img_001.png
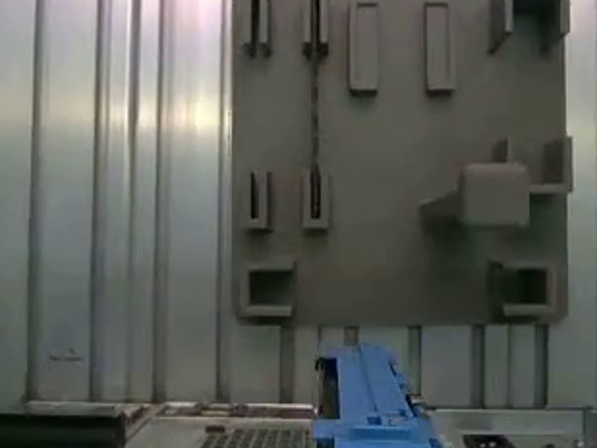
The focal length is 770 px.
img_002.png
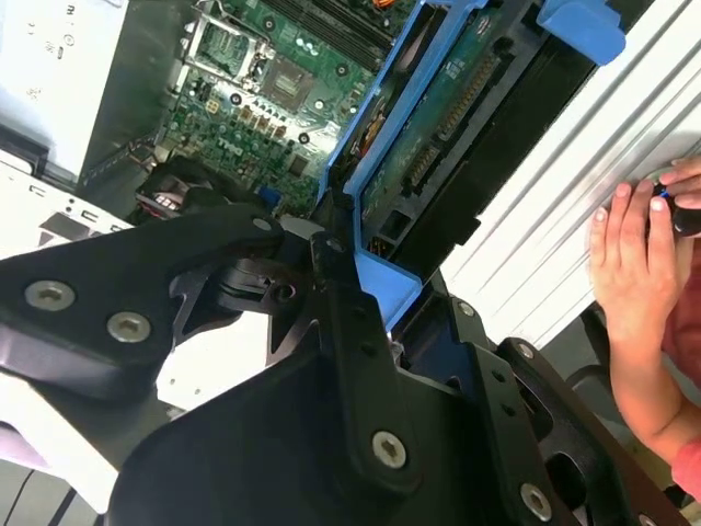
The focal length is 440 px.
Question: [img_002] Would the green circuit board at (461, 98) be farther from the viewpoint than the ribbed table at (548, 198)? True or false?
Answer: False.

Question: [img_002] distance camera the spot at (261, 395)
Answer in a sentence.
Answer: Seen from the camera, the spot at (261, 395) lies at a depth of 70 mm.

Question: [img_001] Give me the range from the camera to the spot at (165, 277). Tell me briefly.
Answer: The depth at the spot at (165, 277) is 489 mm.

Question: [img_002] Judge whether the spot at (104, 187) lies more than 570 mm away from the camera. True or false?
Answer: False.

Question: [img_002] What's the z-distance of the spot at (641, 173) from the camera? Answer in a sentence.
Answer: The spot at (641, 173) lies at roughly 465 mm from the camera.

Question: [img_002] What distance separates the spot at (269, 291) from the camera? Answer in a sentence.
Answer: The spot at (269, 291) appears at a camera distance of 108 mm.

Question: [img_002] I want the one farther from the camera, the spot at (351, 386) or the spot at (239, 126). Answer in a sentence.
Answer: Of the spot at (351, 386) and the spot at (239, 126), the more distant from the viewpoint is the spot at (239, 126).

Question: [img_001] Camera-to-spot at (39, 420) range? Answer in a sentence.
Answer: By my estimate, the spot at (39, 420) is 346 mm from the camera.

